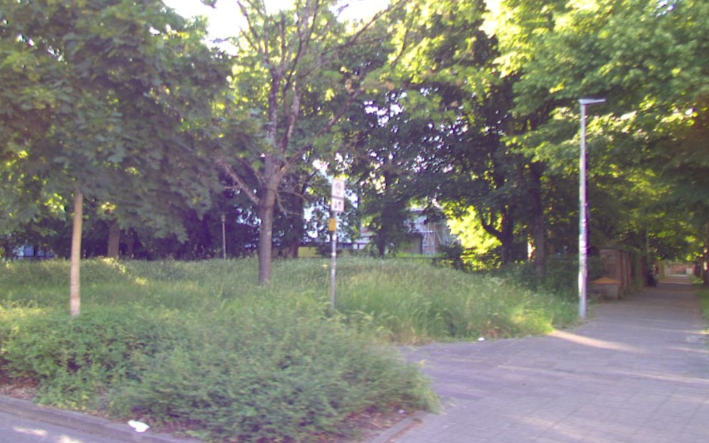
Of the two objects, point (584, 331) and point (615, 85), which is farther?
point (615, 85)

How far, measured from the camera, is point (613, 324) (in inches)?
615

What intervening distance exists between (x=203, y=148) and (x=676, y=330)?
33.5ft

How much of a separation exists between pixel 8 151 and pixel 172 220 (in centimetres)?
224

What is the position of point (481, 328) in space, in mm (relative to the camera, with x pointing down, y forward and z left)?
(1794, 12608, -2095)

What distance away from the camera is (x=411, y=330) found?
476 inches

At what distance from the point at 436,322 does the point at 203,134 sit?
5347 millimetres

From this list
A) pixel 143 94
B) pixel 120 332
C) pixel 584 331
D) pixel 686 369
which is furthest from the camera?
pixel 584 331

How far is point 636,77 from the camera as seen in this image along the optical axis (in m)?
15.8

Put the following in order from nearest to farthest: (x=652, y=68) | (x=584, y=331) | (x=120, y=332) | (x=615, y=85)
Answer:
1. (x=120, y=332)
2. (x=584, y=331)
3. (x=652, y=68)
4. (x=615, y=85)

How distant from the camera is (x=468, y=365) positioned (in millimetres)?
9765

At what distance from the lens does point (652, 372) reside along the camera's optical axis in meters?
9.58

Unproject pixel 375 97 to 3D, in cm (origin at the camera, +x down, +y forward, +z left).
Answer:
(-520, 3154, -81)

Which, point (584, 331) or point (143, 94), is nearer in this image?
point (143, 94)

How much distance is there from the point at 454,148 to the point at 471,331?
60.6 ft

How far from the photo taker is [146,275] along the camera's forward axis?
2434cm

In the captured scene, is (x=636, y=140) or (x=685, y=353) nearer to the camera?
(x=685, y=353)

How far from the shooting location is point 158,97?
8.33 metres

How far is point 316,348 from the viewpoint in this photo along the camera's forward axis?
6.78 meters

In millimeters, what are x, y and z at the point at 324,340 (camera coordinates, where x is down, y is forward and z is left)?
(1115, 6825, 297)

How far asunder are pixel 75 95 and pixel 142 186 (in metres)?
1.67

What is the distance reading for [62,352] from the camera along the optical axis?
293 inches

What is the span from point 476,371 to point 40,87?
6202 mm
